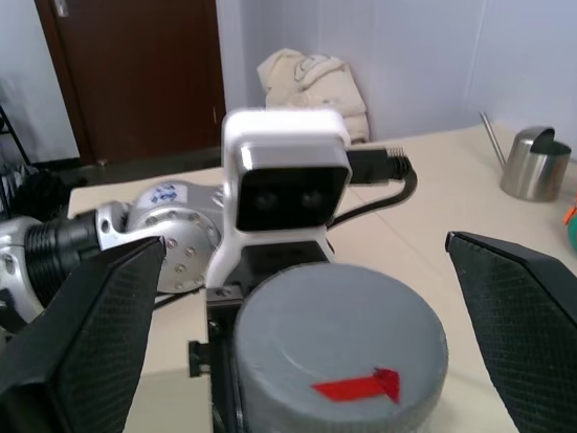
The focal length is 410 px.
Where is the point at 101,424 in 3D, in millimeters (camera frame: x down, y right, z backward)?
(34, -30, -66)

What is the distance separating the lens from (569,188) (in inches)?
22.65

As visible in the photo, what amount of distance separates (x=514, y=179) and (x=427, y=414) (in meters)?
0.60

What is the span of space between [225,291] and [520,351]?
10.7cm

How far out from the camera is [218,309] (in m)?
0.15

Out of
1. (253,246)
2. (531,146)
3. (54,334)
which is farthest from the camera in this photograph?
(531,146)

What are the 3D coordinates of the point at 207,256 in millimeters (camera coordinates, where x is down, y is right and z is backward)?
(21, -43, -219)

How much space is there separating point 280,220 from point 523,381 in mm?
103

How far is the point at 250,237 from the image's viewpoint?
0.17 meters

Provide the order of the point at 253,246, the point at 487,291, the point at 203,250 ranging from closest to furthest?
1. the point at 487,291
2. the point at 253,246
3. the point at 203,250

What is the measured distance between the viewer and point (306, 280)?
0.10m

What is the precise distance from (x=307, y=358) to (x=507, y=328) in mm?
38

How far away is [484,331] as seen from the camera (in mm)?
87

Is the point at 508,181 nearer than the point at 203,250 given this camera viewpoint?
No

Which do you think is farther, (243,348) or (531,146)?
(531,146)

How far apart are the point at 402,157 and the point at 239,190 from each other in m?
0.07

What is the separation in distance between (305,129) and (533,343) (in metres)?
0.10

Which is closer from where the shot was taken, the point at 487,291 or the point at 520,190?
the point at 487,291

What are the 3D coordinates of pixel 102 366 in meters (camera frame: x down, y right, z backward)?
(0.024, -0.030, -0.066)

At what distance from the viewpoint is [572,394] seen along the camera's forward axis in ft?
0.21

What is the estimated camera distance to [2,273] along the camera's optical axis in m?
0.20

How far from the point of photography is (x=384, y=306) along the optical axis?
89 mm

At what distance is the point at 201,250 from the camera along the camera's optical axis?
0.710 ft
